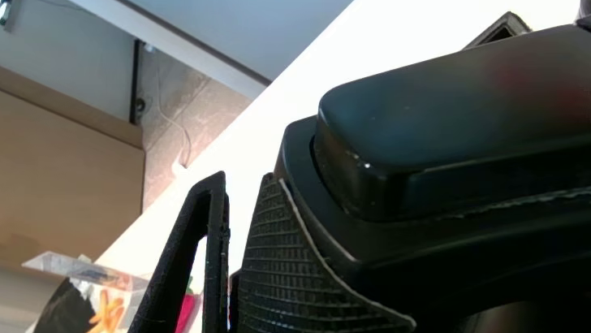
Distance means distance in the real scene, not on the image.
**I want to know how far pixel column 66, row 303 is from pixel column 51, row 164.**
Looks like 6.7 ft.

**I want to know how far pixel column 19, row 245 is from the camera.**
I'd estimate 7.6 ft.

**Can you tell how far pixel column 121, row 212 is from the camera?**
That's 9.4 ft.

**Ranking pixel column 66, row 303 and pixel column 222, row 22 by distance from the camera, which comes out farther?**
Pixel column 222, row 22 lies farther out.

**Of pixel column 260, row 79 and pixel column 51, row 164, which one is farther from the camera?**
That would be pixel column 51, row 164.

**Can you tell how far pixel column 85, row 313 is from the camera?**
I'd say 2.7 ft.

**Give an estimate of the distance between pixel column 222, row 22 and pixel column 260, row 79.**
1.0 ft or so.

